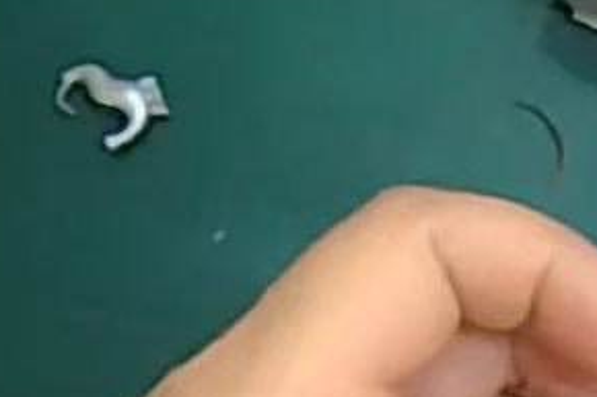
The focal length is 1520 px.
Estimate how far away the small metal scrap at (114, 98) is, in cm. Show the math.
Endpoints: (56, 107), (170, 108)
Physical span ≈ 2.3 cm
Span in the image = √((170 − 56)² + (108 − 107)²) = 114 px
Depth = focal length × physical span ÷ span in the image = 1520 × 2.3 ÷ 114 = 30.7 cm
